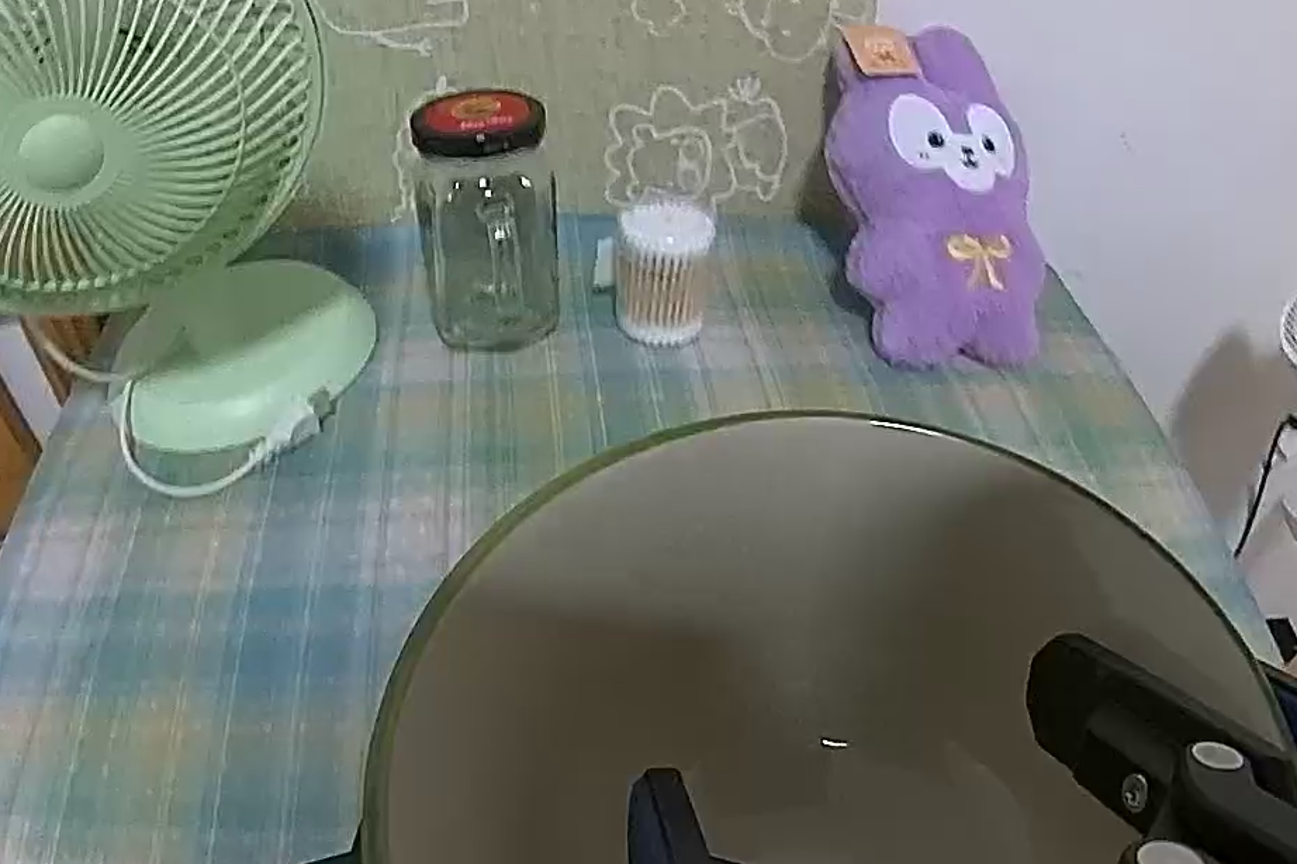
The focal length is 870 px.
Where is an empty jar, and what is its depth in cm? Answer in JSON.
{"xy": [484, 223], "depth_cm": 42.3}
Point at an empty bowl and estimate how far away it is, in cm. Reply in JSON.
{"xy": [809, 707], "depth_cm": 14.3}
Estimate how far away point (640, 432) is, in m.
0.454
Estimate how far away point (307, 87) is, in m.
0.314
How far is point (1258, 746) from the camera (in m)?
0.079
